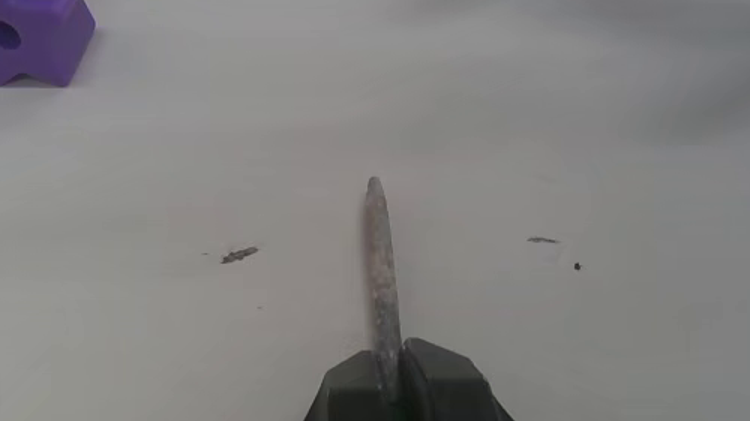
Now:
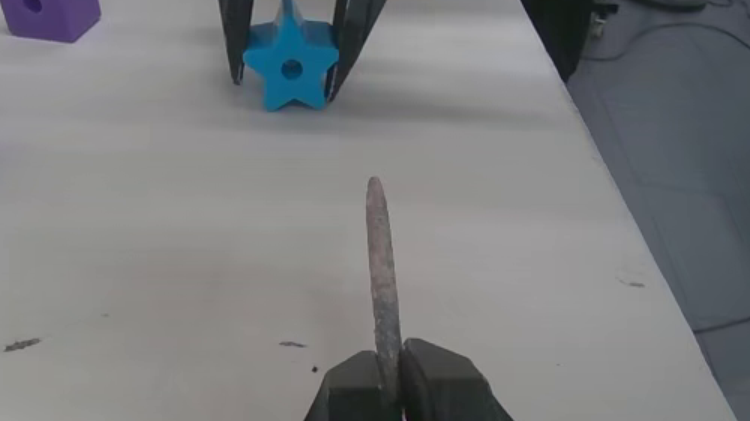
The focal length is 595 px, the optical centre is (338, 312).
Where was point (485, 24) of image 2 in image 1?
out of view
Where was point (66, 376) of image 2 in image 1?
[301, 288]
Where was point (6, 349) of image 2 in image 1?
[224, 261]
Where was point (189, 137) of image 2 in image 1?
[343, 14]
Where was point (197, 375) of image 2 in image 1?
[446, 280]
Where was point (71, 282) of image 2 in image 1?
[268, 183]
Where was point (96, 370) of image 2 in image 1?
[332, 280]
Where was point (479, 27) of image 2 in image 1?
out of view
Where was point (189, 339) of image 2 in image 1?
[424, 240]
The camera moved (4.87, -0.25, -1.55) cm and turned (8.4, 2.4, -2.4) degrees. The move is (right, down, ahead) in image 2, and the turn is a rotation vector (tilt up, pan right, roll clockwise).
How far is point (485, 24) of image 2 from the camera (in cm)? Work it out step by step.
Match in image 1: out of view, so can't triangulate
Depth by eye ≈ 29.4 cm
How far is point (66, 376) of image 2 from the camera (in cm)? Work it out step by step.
Match in image 1: (301, 288)
Lens distortion: small
Corrected for the turn = (301, 288) rotated by (-8.4, -2.4, 2.4) degrees = (275, 373)
Shift in x = 275 - 66 = 209 px
Pixels from centre = 275 - 338 = -63 px
Depth = (focal length × move right - pixels from centre × move ahead) / shift = (595 × 4.87 - (-63) × (-1.55)) / 209 = (2897.65 - 97.65) / 209 = 2800 / 209 = 13.4 cm
